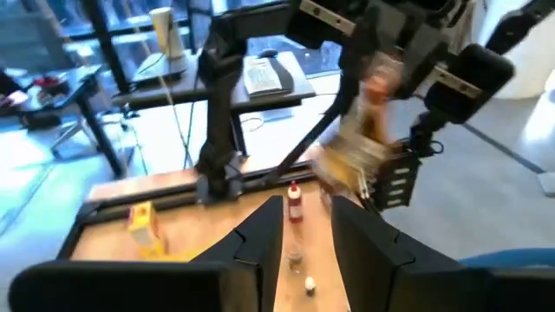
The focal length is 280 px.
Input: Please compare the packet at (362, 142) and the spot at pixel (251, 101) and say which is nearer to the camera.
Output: the packet at (362, 142)
